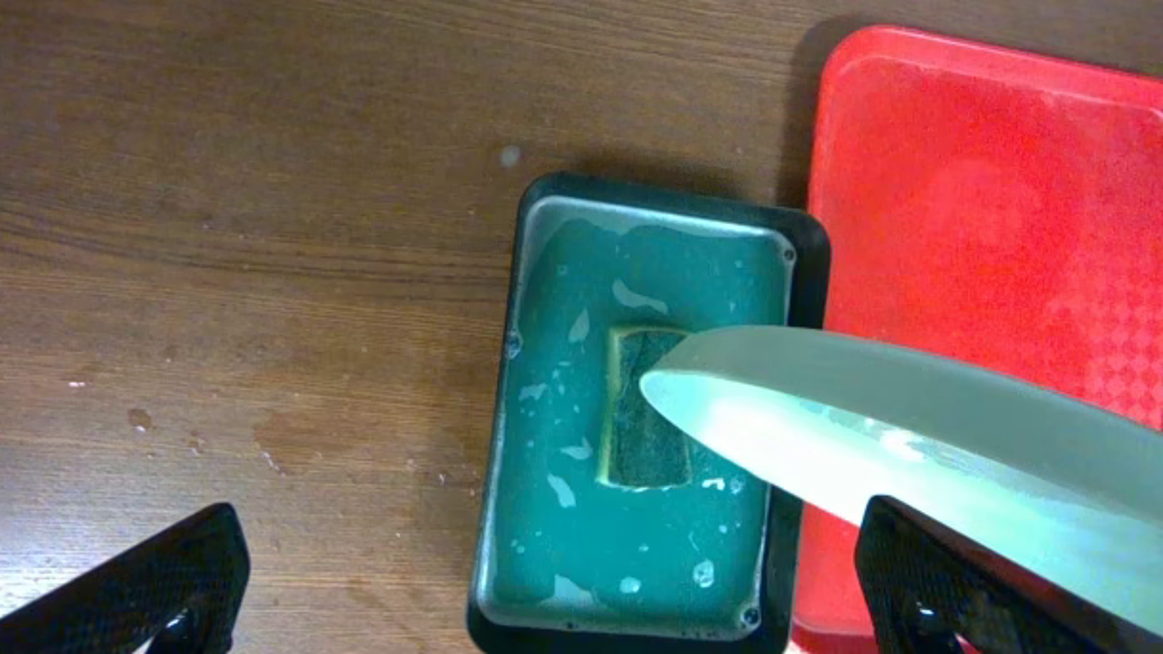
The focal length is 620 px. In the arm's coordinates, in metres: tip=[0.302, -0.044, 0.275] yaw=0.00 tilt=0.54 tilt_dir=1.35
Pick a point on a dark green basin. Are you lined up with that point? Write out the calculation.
Dark green basin: pixel (521, 354)
Where the gripper would land: (496, 402)
Offset right in the image ≈ 0.014 m
Offset up in the image ≈ 0.028 m
Image right, in the arm's axes = (cos(yaw), sin(yaw)) = (cos(0.00), sin(0.00)) = (1.000, 0.000)
Image up, in the arm's axes = (-sin(yaw), cos(yaw)) = (0.000, 1.000)
Move = offset right × image right + offset up × image up = 0.014 × (1.000, 0.000) + 0.028 × (0.000, 1.000) = (0.014, 0.028) m
Goal = tip + move = (0.302, -0.044) + (0.014, 0.028) = (0.316, -0.016) m
Length of the move = √(0.014² + 0.028²) = 0.031 m
Lined up (within 0.02 m)? 0.031 ≥ 0.02, so no
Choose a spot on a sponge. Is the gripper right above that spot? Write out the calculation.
Sponge: pixel (645, 438)
Where the gripper would land: (496, 402)
Offset right in the image ≈ 0.086 m
Offset up in the image ≈ -0.021 m
Image right, in the arm's axes = (cos(yaw), sin(yaw)) = (cos(0.00), sin(0.00)) = (1.000, 0.000)
Image up, in the arm's axes = (-sin(yaw), cos(yaw)) = (0.000, 1.000)
Move = offset right × image right + offset up × image up = 0.086 × (1.000, 0.000) + (-0.021) × (0.000, 1.000) = (0.086, -0.021) m
Goal = tip + move = (0.302, -0.044) + (0.086, -0.021) = (0.388, -0.065) m
Length of the move = √(0.086² + (-0.021)²) = 0.089 m
Lined up (within 0.02 m)? 0.089 ≥ 0.02, so no
